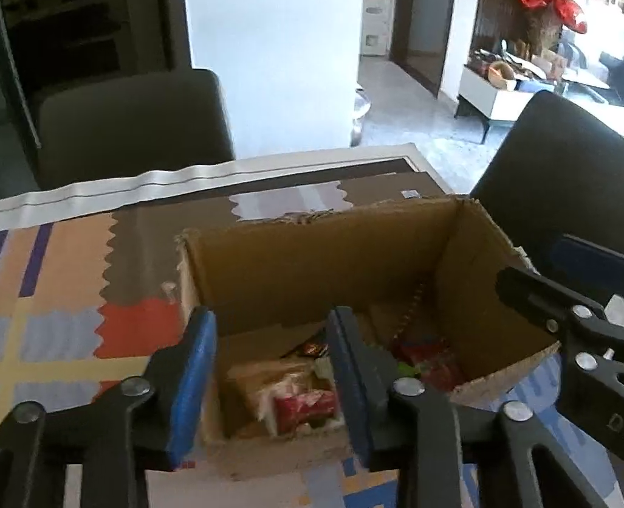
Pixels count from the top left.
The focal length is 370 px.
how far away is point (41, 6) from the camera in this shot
The estimated depth of point (41, 6) from the camera is 205.4 centimetres.
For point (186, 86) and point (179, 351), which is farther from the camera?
Given point (186, 86) and point (179, 351), the farther one from the lens is point (186, 86).
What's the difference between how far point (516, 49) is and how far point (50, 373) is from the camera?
The distance from the camera to point (516, 49) exceeds that to point (50, 373) by 165.5 centimetres.
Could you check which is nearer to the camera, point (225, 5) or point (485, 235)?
Of point (225, 5) and point (485, 235), the shallower in depth is point (485, 235).
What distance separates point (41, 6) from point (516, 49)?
Between point (41, 6) and point (516, 49), the distance is 381.6 centimetres.
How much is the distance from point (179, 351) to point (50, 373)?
Taking depth into account, point (179, 351) and point (50, 373) are 31.9 centimetres apart.
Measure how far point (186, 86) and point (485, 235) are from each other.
The direct distance between point (186, 86) and point (485, 235) works out to 54.6 centimetres.
